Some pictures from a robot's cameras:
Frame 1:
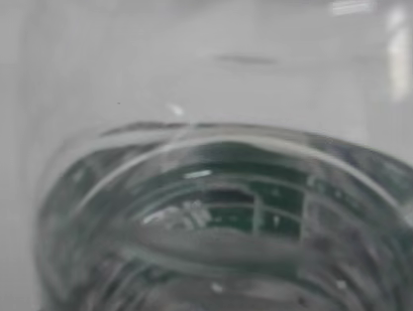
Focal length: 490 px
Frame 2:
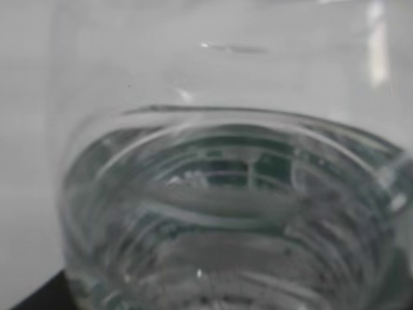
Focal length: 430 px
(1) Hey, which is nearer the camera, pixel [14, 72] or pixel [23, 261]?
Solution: Pixel [23, 261]
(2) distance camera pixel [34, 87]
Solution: 11.5 inches
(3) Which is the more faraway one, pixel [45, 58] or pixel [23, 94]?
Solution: Pixel [45, 58]
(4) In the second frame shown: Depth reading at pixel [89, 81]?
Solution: 11.7 inches
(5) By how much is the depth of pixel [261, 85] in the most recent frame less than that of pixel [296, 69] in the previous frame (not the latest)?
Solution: 1.9 inches
